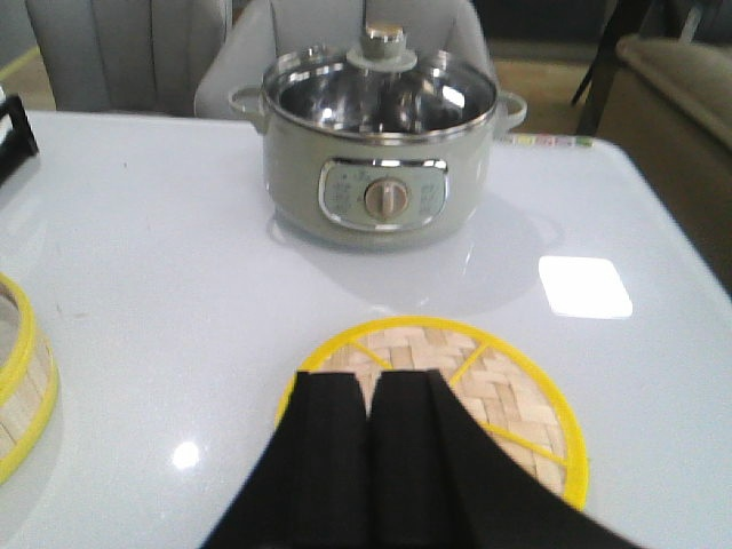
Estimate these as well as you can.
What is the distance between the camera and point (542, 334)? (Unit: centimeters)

51.8

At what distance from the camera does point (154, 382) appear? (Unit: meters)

0.452

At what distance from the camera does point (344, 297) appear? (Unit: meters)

0.538

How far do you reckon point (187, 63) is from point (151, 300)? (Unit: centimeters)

100.6

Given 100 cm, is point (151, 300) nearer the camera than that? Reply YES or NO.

YES

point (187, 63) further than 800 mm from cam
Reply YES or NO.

YES

